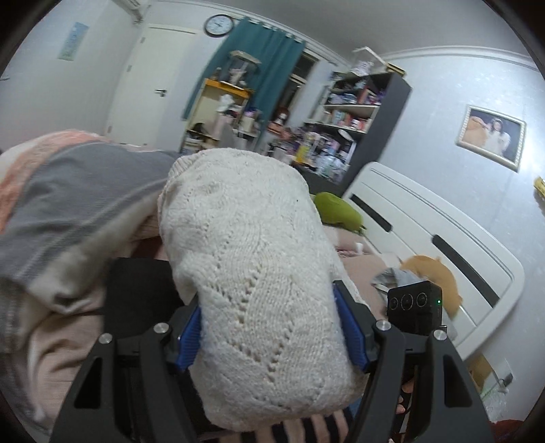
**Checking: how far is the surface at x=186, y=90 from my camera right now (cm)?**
233.3

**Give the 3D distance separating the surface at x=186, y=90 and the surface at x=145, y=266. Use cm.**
307.5

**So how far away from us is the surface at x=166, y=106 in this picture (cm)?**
237.3

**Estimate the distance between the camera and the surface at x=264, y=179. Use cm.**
13.7

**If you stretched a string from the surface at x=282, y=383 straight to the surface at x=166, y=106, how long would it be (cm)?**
336.2

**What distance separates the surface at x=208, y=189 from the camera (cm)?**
12.3

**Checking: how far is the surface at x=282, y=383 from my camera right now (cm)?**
6.6

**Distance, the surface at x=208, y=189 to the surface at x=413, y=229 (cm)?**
128.6

